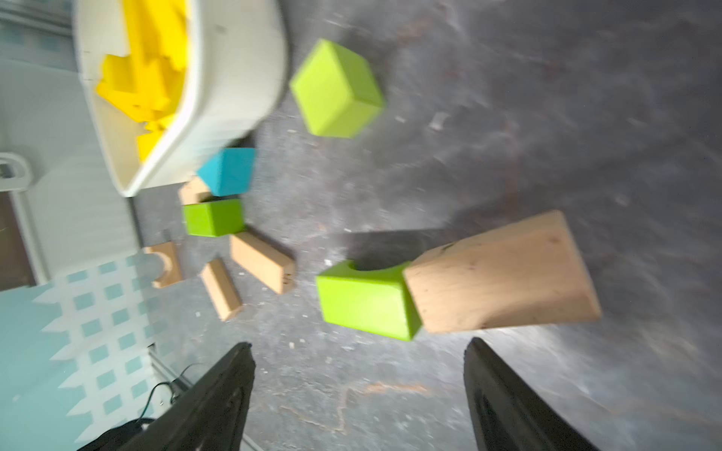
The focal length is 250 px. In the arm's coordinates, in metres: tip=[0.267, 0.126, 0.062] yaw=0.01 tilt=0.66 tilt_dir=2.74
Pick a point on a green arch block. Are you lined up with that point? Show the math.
Green arch block: at (363, 300)
Spot straight below the gripper: (397, 318)
Error right in the image ≈ -0.021 m
Error up in the image ≈ 0.001 m
Image right, in the arm's axes = (cos(yaw), sin(yaw)) = (cos(0.01), sin(0.01)) = (1.000, 0.010)
Image up, in the arm's axes = (-sin(yaw), cos(yaw)) = (-0.010, 1.000)
Move = error right × image right + error up × image up = -0.021 × (1.000, 0.010) + 0.001 × (-0.010, 1.000) = (-0.021, 0.001) m
Goal = tip + move = (0.267, 0.126) + (-0.021, 0.001) = (0.246, 0.127) m
Distance to move = √((-0.021)² + 0.001²) = 0.021 m
Lined up (within 0.02 m)? 0.021 ≥ 0.02, so no
